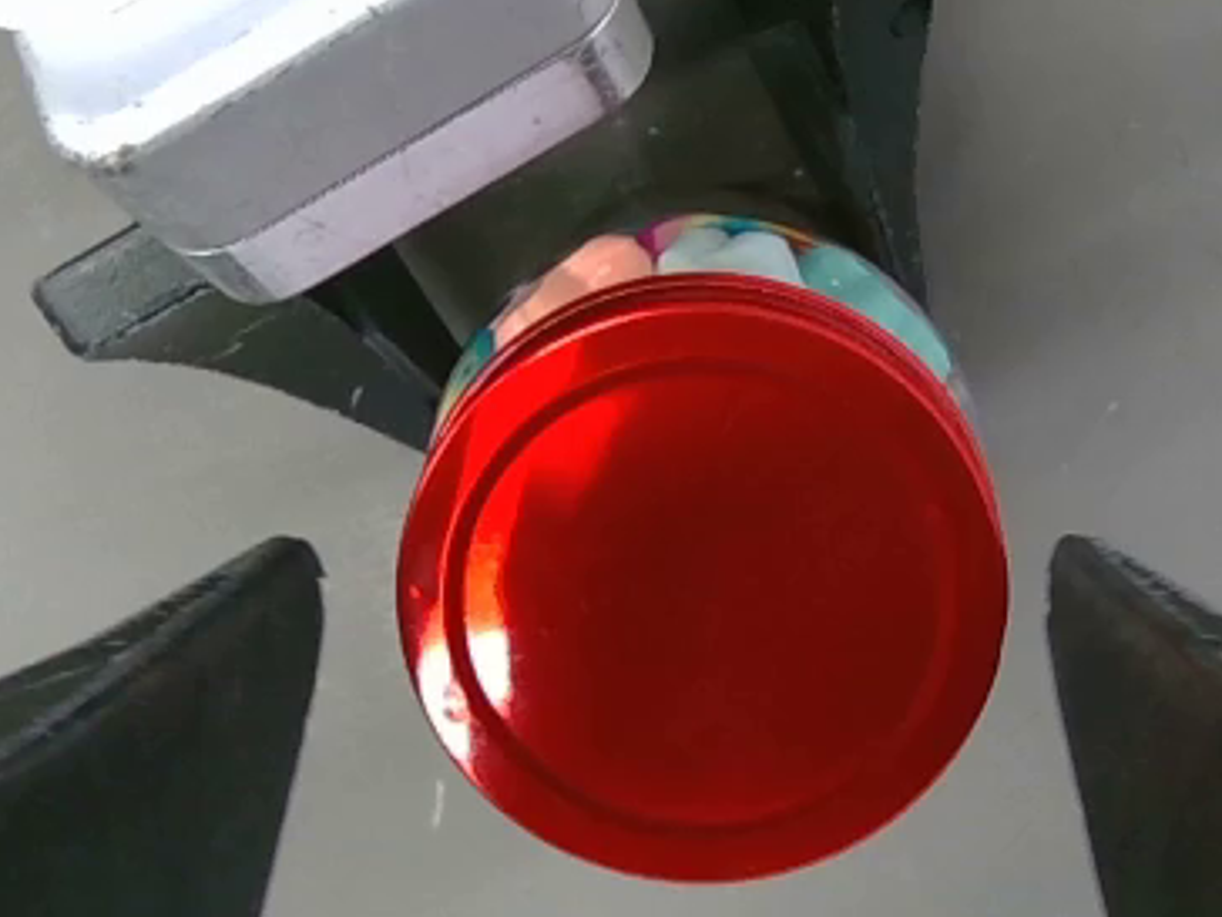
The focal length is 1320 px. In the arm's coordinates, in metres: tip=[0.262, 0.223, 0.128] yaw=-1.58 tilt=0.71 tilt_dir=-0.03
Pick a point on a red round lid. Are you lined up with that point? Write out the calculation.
Red round lid: at (706, 569)
Spot straight below the gripper: (685, 572)
Offset right in the image: about 0.002 m
Offset up in the image: about 0.005 m
Image right, in the arm's axes = (cos(yaw), sin(yaw)) = (cos(-1.58), sin(-1.58)) = (-0.009, -1.000)
Image up, in the arm's axes = (-sin(yaw), cos(yaw)) = (1.000, -0.009)
Move = offset right * image right + offset up * image up = 0.002 * (-0.009, -1.000) + 0.005 * (1.000, -0.009) = (0.005, -0.002) m
New position = tip + move = (0.262, 0.223) + (0.005, -0.002) = (0.267, 0.221) m
Length of the move = sqrt(0.005^2 + (-0.002)^2) = 0.005 m
Lined up (within 0.02 m)? 0.005 < 0.02, so yes
